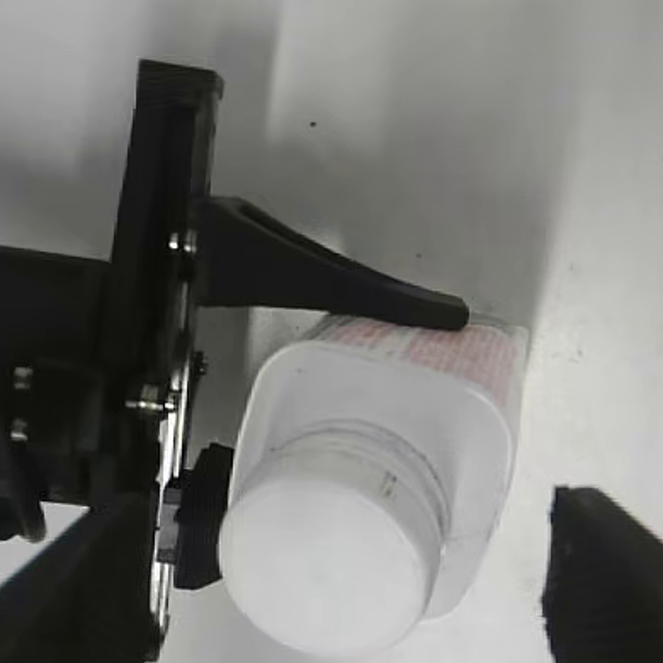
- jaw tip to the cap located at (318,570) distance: 1 inch
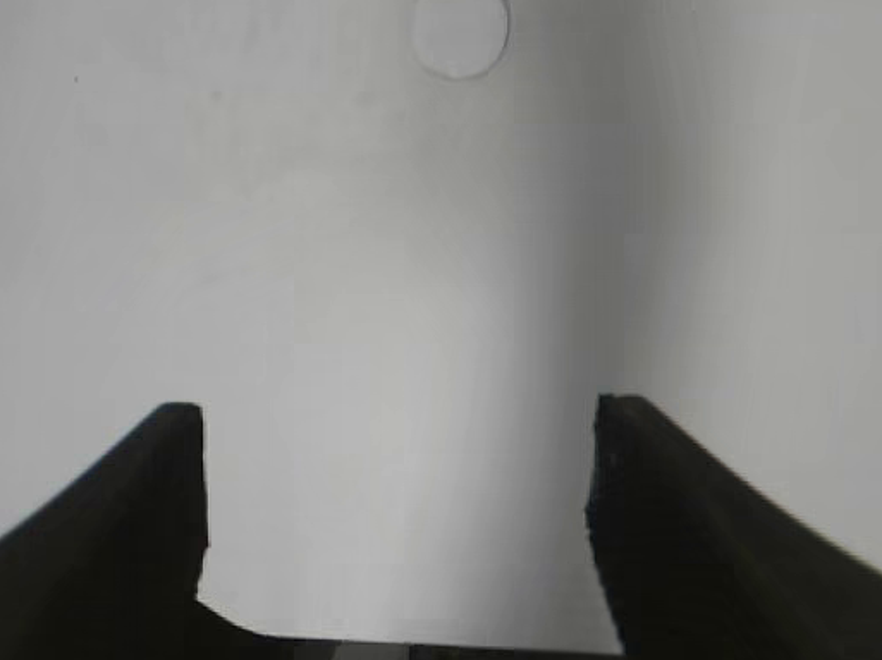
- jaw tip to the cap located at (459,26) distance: 10 inches
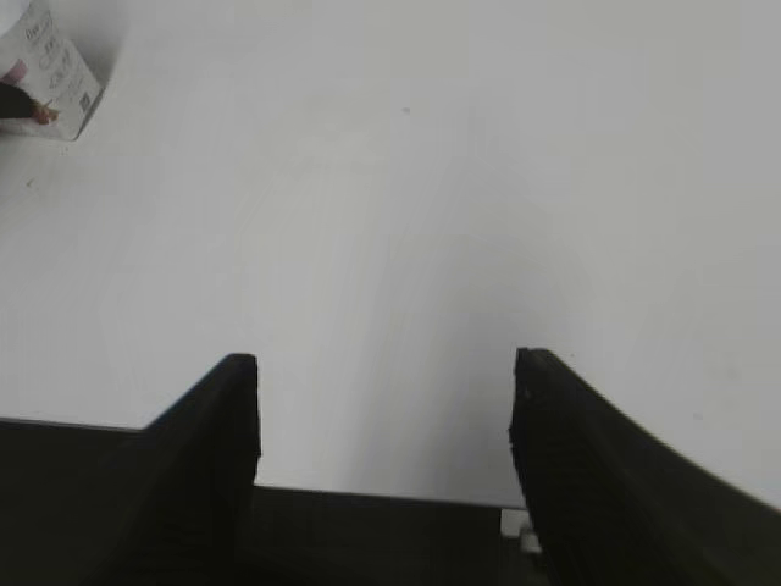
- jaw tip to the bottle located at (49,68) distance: 14 inches
